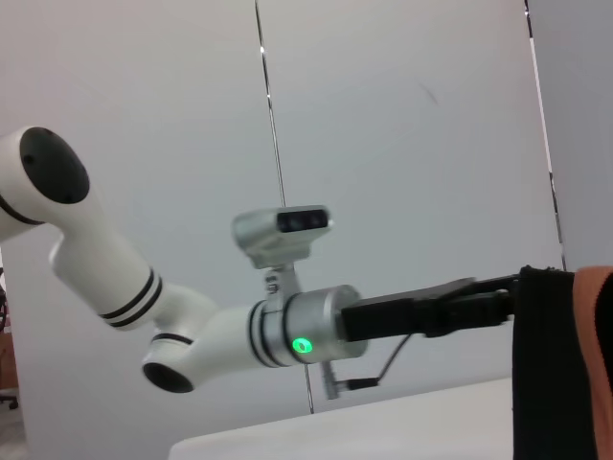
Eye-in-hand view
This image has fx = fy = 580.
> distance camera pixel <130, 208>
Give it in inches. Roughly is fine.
Estimated at 32 inches.
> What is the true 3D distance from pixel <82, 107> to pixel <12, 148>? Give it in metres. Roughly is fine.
Approximately 0.41 metres.
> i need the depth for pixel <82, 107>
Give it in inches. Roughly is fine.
I'd say 32 inches.
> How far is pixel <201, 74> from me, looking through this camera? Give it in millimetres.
It's roughly 834 millimetres from the lens.
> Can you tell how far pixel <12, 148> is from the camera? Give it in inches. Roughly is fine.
It's 17 inches away.
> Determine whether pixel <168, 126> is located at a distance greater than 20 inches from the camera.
Yes
